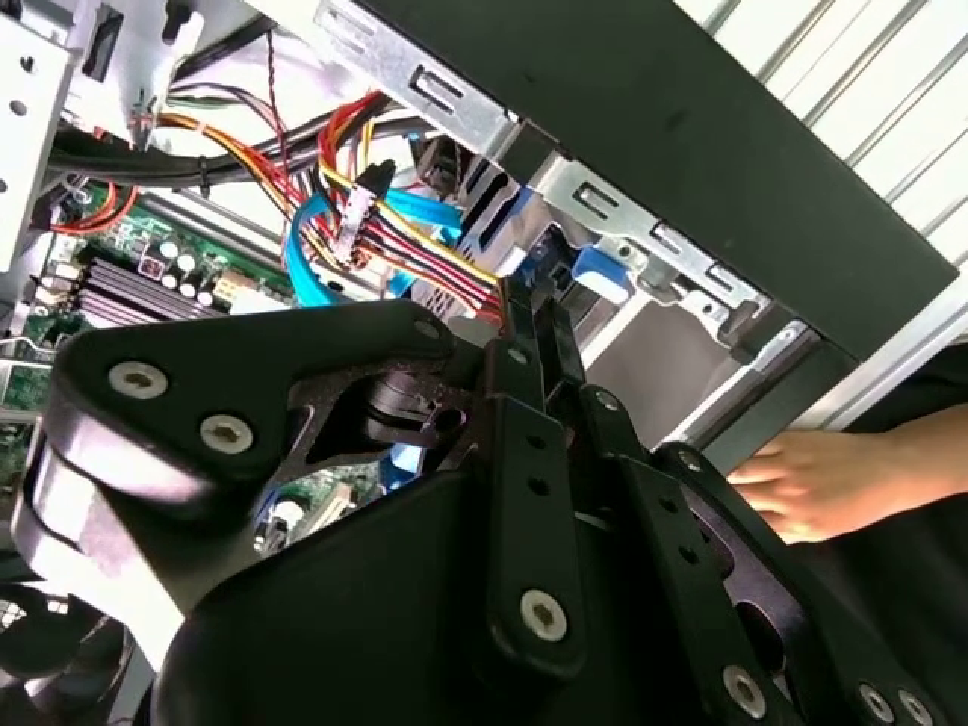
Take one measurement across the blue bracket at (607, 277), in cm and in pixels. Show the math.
Actual size: about 1.8 cm
Endpoints: (576, 259), (629, 290)
Apparent size = sqrt((629 - 576)^2 + (290 - 259)^2) = 61 px
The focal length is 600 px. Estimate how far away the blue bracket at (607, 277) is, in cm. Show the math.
Depth = focal length * actual size / apparent size = 600 * 1.8 / 61 = 17.7 cm
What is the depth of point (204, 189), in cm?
23.8
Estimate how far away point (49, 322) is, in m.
0.311
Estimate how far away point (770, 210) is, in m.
0.150
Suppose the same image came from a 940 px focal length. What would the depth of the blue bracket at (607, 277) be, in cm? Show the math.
Depth = focal length * actual size / apparent size = 940 * 1.8 / 61 = 27.7 cm
